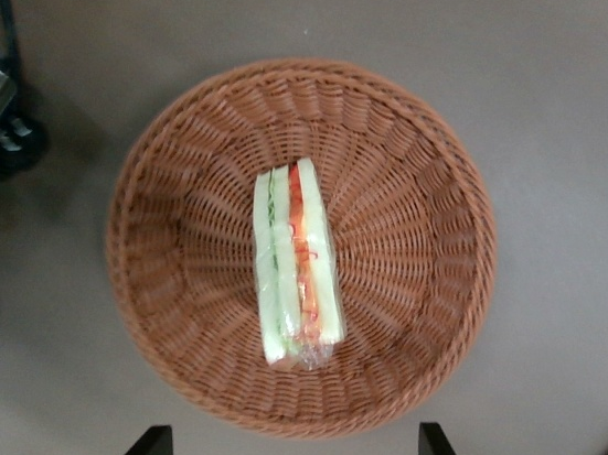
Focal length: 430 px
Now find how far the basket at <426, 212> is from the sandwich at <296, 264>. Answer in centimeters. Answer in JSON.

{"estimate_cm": 13.5}

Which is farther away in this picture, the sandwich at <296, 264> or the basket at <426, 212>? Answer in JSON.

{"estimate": "basket"}

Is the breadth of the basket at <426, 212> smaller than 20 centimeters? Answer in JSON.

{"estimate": false}

